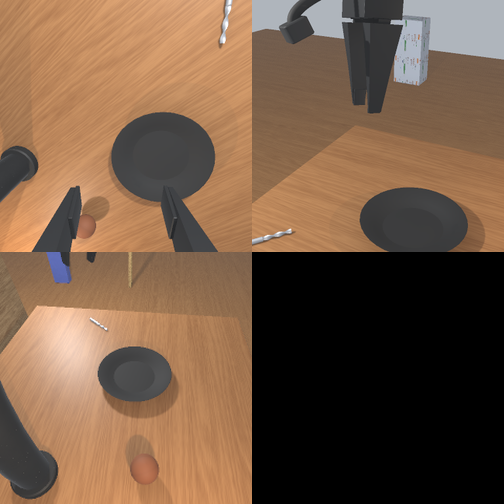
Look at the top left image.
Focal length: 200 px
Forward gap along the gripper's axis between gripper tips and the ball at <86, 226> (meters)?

About 0.219 m, forward only.

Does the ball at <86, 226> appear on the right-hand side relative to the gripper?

nope

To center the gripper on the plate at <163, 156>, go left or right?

Right, that's it.

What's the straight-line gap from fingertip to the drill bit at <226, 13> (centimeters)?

About 34.3 cm.

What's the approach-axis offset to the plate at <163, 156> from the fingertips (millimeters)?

I'd say 258 mm.

